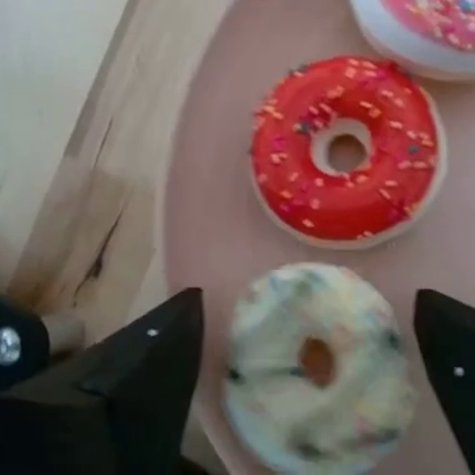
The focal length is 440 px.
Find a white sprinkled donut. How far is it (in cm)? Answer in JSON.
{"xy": [316, 367], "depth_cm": 9.9}
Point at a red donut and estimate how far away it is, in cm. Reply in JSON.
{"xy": [348, 149], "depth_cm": 10.8}
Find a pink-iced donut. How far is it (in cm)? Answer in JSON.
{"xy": [460, 22], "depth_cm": 9.9}
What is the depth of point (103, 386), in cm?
6.1
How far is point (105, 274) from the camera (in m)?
0.137
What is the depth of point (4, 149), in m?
0.148
